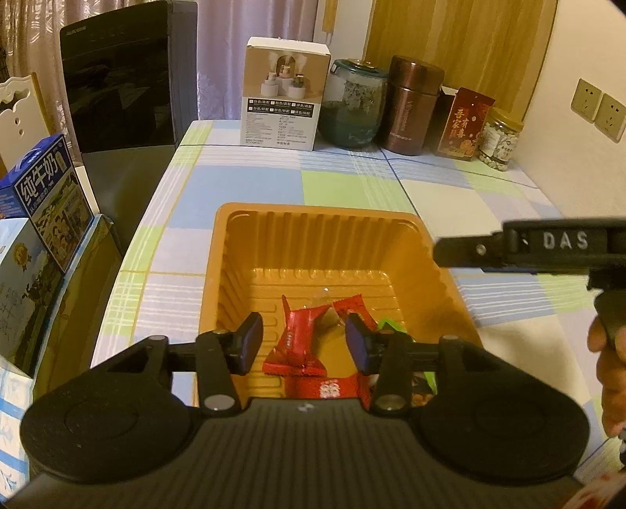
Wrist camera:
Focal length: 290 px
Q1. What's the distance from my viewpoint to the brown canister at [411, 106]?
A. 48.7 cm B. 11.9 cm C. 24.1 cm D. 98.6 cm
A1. A

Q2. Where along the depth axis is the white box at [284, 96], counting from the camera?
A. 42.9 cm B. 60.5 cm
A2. A

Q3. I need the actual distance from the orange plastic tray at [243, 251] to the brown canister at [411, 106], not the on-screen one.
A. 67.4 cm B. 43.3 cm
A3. B

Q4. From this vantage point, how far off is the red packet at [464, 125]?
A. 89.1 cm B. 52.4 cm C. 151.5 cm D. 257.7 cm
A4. B

